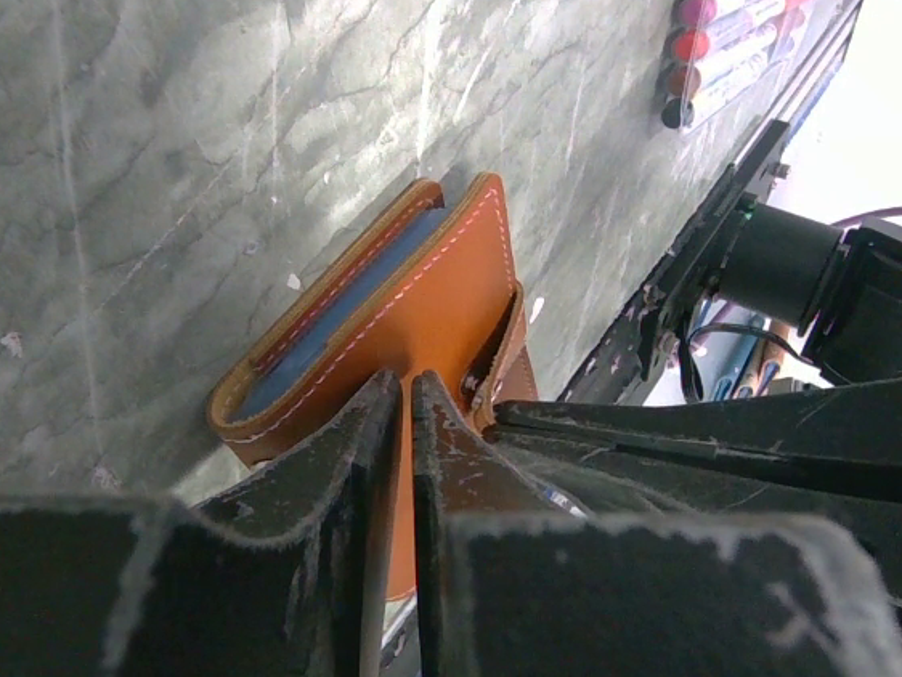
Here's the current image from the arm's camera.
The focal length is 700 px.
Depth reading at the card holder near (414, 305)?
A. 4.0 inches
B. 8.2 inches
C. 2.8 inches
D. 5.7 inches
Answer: D
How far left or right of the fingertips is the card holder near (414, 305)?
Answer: Right by 0.1 inches
